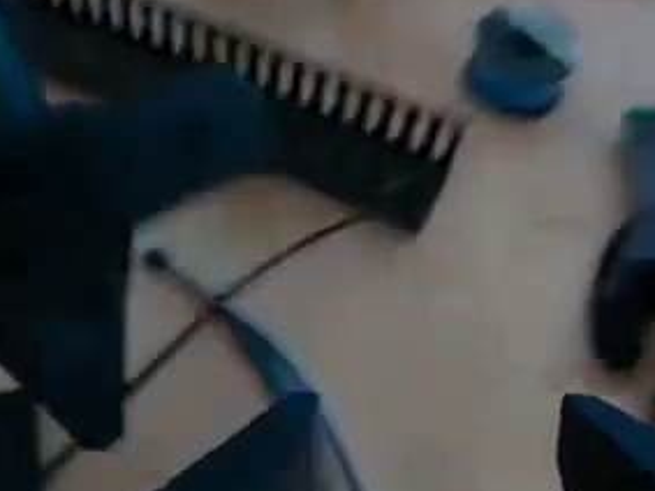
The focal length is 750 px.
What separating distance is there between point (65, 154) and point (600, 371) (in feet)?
1.03

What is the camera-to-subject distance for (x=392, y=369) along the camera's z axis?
0.38 metres

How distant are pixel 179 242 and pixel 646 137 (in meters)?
0.29

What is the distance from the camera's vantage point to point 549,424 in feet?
1.21

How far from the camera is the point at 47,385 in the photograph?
232mm

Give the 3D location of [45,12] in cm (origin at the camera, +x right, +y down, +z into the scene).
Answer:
(-16.2, -13.3, 45.2)

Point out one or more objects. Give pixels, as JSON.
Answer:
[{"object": "cables", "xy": [278, 369]}]

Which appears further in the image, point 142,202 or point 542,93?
point 542,93

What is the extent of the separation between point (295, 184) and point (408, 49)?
0.14 metres

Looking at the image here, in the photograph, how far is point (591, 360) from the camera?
39.3 centimetres

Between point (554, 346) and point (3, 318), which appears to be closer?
point (3, 318)

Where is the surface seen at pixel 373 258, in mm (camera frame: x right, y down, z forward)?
(26, 8, 418)

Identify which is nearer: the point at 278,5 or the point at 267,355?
the point at 267,355

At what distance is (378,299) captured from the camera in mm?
403

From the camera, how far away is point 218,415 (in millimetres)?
357

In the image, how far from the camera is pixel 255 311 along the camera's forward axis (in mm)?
392

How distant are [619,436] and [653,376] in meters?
0.34

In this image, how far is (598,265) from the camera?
1.409 ft
